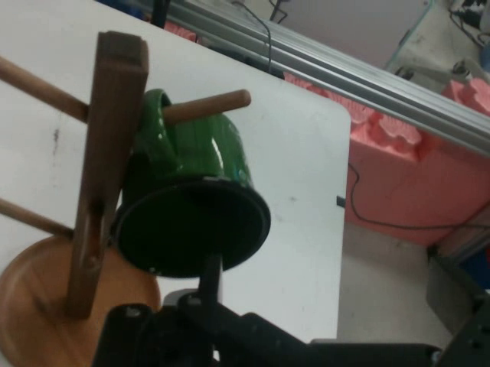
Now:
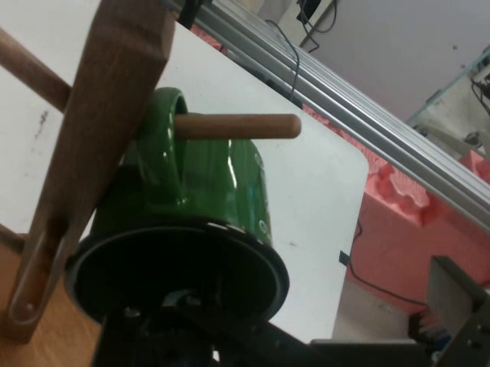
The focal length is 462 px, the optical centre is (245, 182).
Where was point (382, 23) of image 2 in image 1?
out of view
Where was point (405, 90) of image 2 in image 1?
[376, 38]
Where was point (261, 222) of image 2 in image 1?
[241, 171]
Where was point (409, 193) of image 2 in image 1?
[400, 133]
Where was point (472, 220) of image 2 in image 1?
[462, 146]
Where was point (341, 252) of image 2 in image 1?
[338, 197]
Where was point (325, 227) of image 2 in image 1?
[319, 179]
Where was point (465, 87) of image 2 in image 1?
[444, 19]
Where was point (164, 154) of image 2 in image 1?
[160, 136]
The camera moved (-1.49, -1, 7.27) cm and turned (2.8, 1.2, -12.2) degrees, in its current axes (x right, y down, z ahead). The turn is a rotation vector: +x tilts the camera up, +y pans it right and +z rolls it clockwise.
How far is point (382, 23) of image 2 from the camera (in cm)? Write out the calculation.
Match in image 1: out of view, so can't triangulate
Depth by eye ≈ 101.6 cm
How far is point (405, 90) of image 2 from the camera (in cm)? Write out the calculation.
Match in image 1: (376, 38)
Lens distortion: small
With the camera's turn undone = (376, 38) rotated by (-2.8, -1.2, 12.2) degrees = (389, 92)
Parallax in x = 389 - 405 = -16 px
Pixels from centre = 389 - 245 = 144 px
Depth = (focal length · move right - pixels from centre · move ahead) / parallax = (462 · (-1.49) - 144 · 7.27) / (-16) = (-688.38 - 1046.88) / (-16) = -1735.26 / (-16) = 108.5 cm
